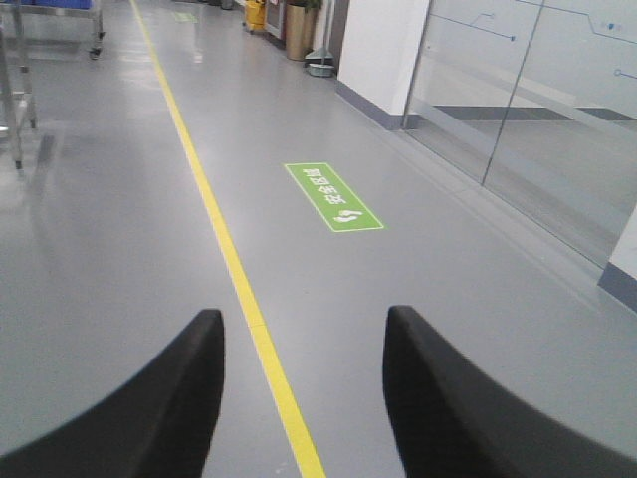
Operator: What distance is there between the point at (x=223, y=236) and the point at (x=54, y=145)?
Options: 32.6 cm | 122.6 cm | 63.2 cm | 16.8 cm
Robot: 122.6 cm
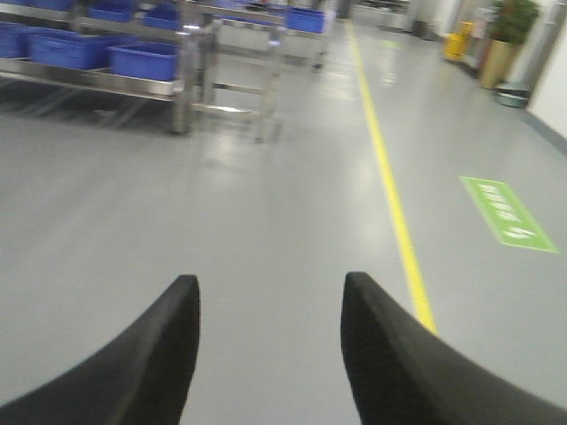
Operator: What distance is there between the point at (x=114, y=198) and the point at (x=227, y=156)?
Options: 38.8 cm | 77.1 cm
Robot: 77.1 cm
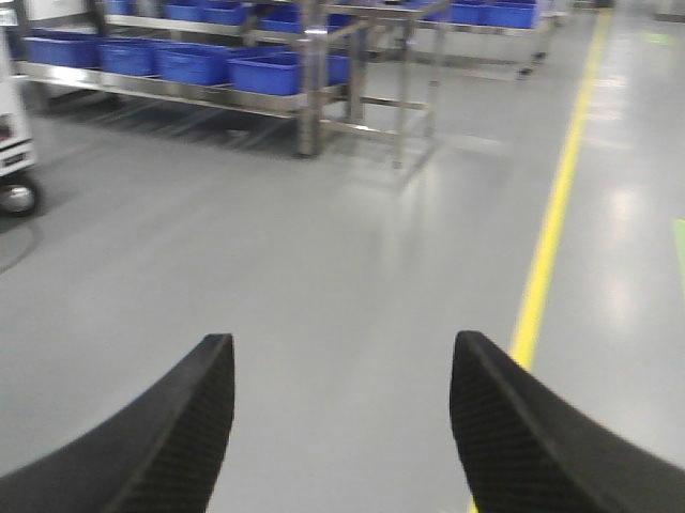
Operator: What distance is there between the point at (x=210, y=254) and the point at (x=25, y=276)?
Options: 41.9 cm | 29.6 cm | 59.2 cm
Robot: 59.2 cm
